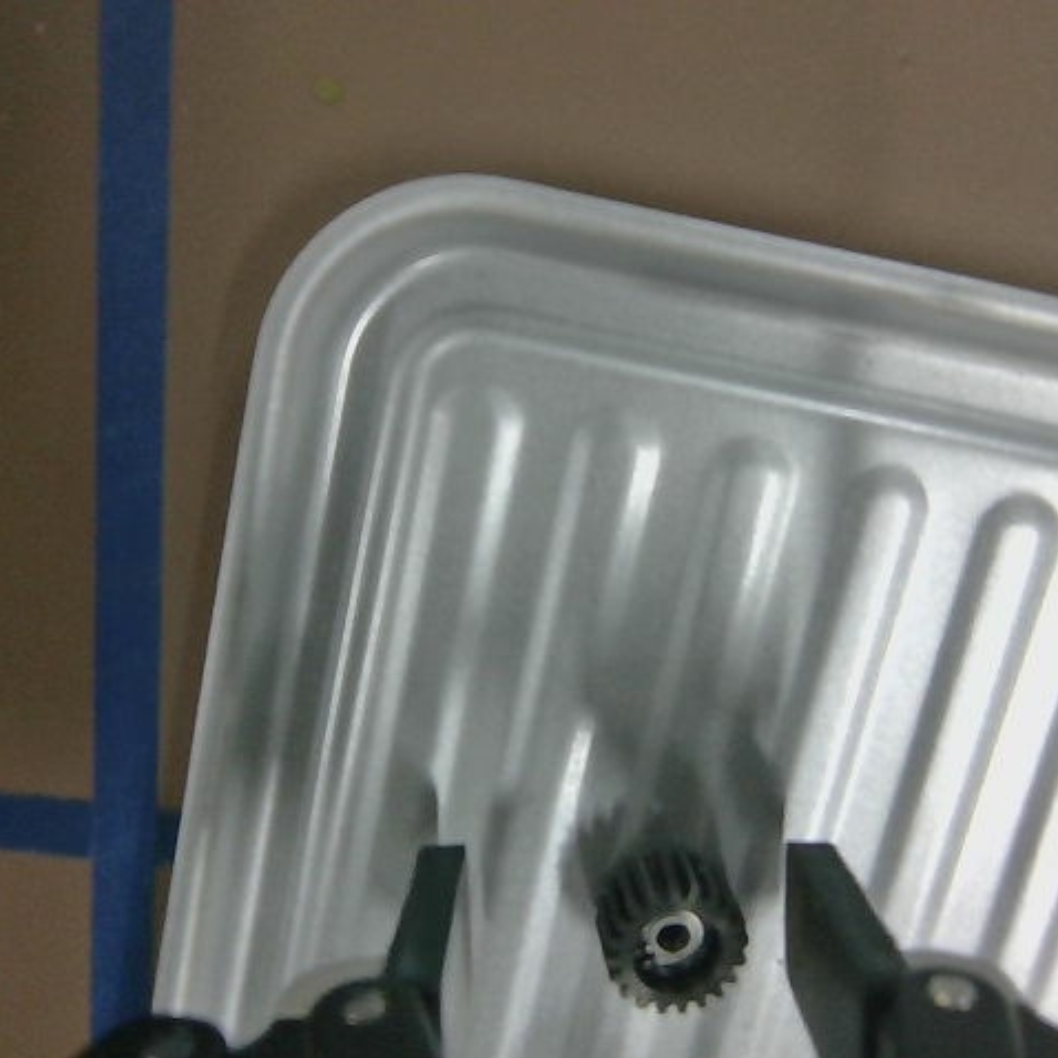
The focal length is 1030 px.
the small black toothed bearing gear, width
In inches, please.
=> 0.8
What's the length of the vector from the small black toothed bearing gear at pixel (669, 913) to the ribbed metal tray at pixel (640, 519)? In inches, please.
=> 2.3
